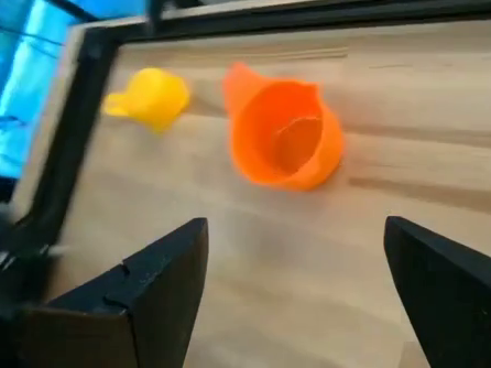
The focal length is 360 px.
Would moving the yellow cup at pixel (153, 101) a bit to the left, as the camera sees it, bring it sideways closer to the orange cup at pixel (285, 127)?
no

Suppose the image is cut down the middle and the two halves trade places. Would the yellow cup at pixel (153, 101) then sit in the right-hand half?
yes

